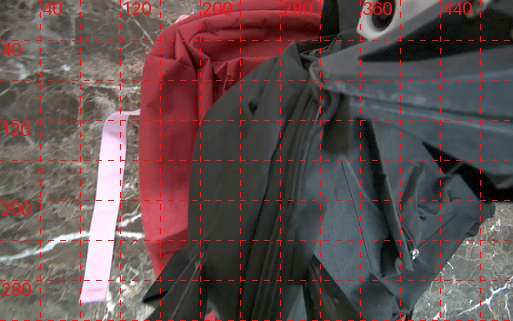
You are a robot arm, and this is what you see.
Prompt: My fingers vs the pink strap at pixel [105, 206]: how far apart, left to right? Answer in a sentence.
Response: I need to move sideways to line up with the pink strap at pixel [105, 206], and the move is 0.187 metres left.

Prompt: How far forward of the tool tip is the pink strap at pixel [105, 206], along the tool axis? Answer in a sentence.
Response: Ignoring sideways offset, the pink strap at pixel [105, 206] is ahead of the fingertips along the approach axis by 0.113 metres.

